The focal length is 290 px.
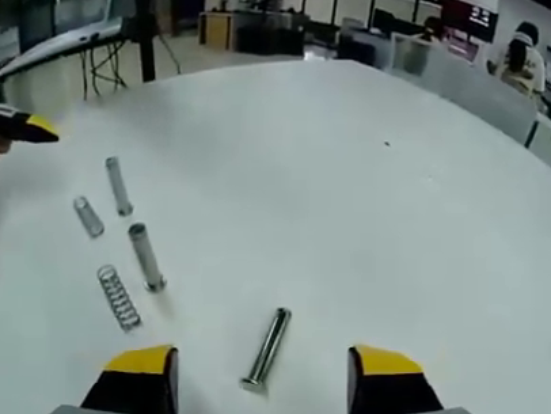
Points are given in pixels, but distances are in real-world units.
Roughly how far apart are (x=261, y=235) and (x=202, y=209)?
0.206 ft

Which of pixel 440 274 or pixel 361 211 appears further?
pixel 361 211

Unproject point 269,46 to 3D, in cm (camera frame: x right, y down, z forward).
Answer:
(-5.8, -287.7, 461.3)

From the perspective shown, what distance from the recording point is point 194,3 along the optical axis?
13.715 ft

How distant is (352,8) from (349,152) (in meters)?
4.90

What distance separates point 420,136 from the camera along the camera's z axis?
0.49 metres

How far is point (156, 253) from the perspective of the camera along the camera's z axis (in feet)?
0.72

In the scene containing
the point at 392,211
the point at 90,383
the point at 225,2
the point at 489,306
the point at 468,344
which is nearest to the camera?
the point at 90,383

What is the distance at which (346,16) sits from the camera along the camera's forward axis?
4001 mm

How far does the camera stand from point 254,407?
0.14 m

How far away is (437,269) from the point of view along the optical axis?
23.7cm

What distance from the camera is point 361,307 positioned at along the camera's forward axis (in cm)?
20.0

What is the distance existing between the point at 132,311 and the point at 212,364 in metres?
0.07

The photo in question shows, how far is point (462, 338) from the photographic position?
18.0 centimetres

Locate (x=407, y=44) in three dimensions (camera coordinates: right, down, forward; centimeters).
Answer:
(100.2, -122.0, 174.1)

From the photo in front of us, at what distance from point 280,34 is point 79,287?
5.30 m

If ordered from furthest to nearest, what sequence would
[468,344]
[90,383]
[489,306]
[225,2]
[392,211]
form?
[225,2] > [392,211] > [489,306] > [468,344] > [90,383]

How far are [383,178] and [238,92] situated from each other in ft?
1.12

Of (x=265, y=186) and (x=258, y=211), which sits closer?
(x=258, y=211)

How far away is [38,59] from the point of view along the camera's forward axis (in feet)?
1.07

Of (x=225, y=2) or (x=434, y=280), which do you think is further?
(x=225, y=2)

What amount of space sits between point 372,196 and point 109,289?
0.912 ft

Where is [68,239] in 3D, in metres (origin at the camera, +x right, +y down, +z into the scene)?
(-0.191, 0.027, 0.216)
